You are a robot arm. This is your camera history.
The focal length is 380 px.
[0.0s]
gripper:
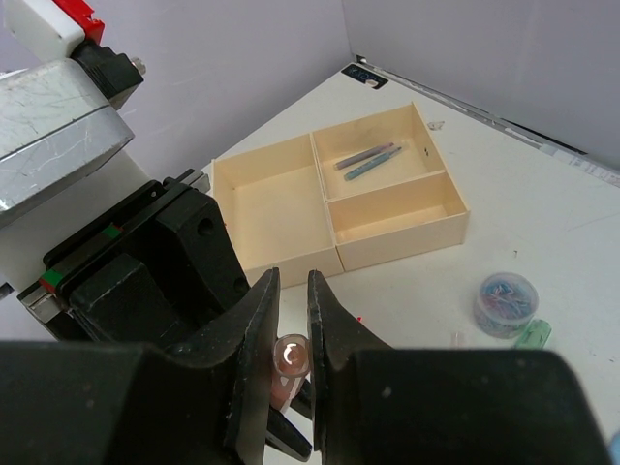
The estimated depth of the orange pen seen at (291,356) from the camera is 0.12 m.
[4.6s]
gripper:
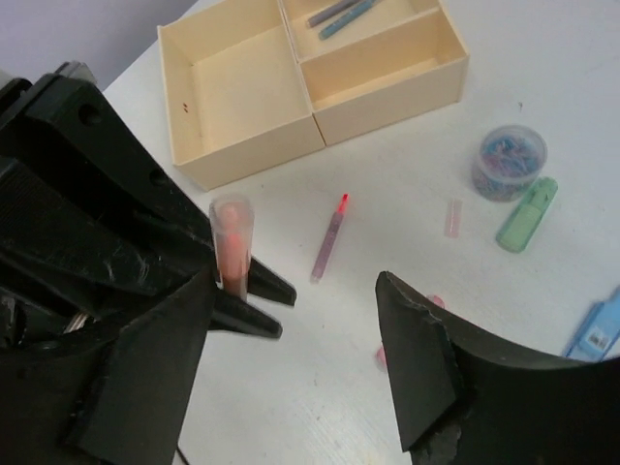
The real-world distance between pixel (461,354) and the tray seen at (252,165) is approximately 0.41 m.
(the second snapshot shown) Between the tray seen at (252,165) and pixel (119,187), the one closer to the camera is pixel (119,187).
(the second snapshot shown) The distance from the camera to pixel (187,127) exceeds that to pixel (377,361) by 0.10 m.
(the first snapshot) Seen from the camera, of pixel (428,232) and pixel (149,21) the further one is pixel (149,21).
